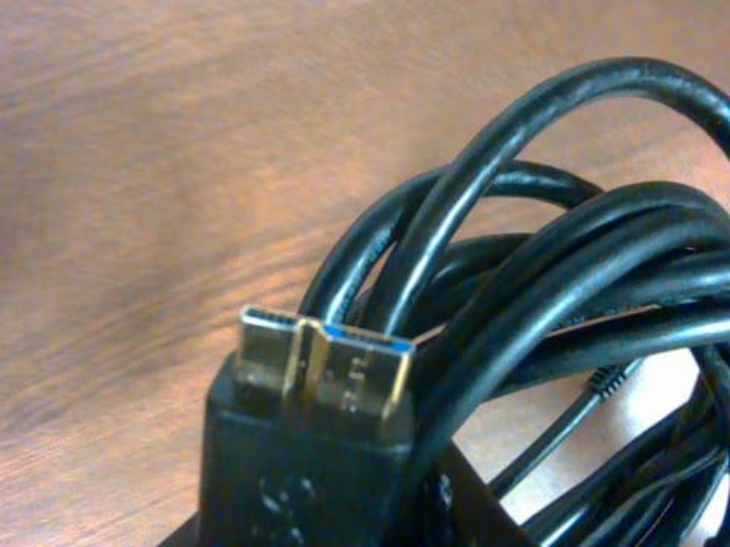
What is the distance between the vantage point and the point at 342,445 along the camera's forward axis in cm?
6.1

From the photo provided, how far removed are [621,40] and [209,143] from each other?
28.3cm

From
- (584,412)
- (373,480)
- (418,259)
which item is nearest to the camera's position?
(373,480)

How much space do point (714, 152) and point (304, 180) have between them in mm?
272

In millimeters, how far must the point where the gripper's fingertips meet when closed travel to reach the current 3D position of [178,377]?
202

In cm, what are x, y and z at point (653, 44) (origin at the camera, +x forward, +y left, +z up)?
(33.6, -19.8, 15.7)

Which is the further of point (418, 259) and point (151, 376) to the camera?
point (151, 376)

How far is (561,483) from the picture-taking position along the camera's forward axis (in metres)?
0.28

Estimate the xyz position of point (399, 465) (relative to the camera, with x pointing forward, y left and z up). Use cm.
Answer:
(6.1, -0.4, -2.4)

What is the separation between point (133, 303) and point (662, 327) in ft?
0.85

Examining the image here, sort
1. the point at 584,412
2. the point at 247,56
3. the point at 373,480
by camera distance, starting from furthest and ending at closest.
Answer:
1. the point at 247,56
2. the point at 584,412
3. the point at 373,480

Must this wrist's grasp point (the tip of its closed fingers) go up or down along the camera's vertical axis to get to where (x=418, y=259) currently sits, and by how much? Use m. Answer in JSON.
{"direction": "up", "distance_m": 0.036}

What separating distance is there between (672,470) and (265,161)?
0.25 meters

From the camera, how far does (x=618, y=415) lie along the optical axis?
0.952ft

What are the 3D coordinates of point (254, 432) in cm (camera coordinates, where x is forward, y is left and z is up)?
(6.1, 1.4, -2.0)

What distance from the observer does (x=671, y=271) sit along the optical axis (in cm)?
8.7

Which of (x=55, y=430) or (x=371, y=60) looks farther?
(x=371, y=60)

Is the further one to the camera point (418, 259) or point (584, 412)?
point (584, 412)

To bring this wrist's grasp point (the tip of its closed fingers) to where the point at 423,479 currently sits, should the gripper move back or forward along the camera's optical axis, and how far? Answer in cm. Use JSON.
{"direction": "back", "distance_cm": 2.0}

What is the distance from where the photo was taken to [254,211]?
0.947ft

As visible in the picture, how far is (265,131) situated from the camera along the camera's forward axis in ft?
0.98

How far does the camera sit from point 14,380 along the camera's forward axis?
0.26 meters

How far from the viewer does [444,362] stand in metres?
0.08

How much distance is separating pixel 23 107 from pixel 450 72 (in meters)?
0.26

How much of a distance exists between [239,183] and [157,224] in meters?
0.05

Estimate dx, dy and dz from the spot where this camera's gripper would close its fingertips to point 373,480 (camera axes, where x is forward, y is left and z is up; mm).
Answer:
(-33, -2, 8)

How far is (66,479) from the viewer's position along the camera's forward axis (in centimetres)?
25.4
